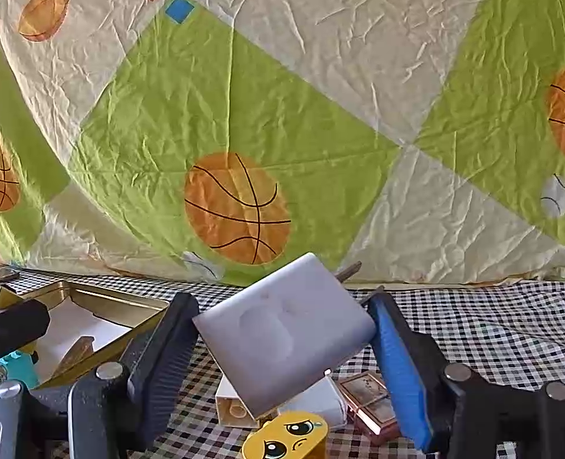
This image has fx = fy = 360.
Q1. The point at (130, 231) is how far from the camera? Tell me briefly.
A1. 0.556m from the camera.

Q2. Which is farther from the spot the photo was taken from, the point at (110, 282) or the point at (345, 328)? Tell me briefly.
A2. The point at (110, 282) lies farther out.

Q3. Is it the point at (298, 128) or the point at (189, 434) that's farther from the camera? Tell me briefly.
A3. Farther: the point at (298, 128)

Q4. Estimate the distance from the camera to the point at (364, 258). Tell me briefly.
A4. About 0.496m from the camera.

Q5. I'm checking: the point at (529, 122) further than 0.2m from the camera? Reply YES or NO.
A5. YES

